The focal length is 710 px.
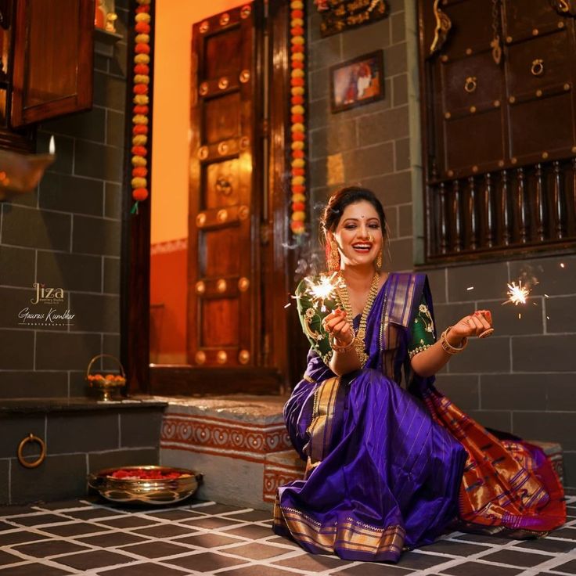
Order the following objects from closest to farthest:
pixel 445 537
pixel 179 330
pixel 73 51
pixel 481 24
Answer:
pixel 445 537 → pixel 73 51 → pixel 481 24 → pixel 179 330

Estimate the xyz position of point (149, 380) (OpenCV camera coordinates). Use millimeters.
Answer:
(-828, 556, 4258)

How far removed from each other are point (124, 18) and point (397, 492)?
10.9 feet

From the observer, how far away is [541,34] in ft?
12.8

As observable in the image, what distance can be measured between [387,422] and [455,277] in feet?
6.11

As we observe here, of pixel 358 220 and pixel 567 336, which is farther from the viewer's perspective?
pixel 567 336

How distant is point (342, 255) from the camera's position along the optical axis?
2.78 m

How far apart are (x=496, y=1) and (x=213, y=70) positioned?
7.44 feet

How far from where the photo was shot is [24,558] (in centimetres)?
223

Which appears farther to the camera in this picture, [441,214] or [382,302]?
[441,214]

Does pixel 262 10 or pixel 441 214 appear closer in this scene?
pixel 441 214

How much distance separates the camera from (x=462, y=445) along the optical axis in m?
2.51

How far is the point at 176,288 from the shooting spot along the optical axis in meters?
6.28

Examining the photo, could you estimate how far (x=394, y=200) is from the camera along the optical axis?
4.43 metres

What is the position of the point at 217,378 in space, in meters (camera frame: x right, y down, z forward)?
(-0.48, 0.62, 4.84)

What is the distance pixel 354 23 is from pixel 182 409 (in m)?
2.80

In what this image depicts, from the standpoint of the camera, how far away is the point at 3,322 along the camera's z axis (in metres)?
3.65

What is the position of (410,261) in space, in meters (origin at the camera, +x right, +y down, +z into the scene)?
(0.74, -0.16, 4.32)

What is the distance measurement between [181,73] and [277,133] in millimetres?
1962

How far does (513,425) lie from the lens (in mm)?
3811

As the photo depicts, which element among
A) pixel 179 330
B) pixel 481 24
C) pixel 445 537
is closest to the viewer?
pixel 445 537

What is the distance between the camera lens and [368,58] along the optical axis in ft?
15.2

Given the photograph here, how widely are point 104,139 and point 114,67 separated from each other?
465 mm
